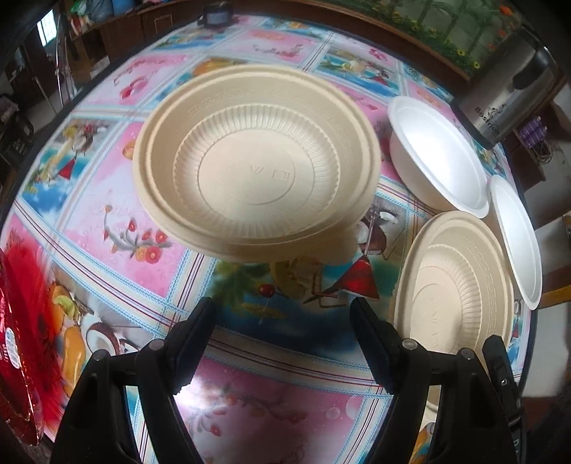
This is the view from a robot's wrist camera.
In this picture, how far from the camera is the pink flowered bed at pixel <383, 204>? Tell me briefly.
I don't see any pink flowered bed in this image.

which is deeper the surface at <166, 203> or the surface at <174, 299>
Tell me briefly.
That's the surface at <174, 299>.

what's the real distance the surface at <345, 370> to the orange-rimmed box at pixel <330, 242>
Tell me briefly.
I can't see the orange-rimmed box here.

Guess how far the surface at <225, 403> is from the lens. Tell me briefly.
It's roughly 10.4 cm from the lens.

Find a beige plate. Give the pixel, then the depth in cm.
<460, 286>, 14.1 cm

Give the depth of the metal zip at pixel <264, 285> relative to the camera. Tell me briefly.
I can't tell, because I don't see any metal zip.

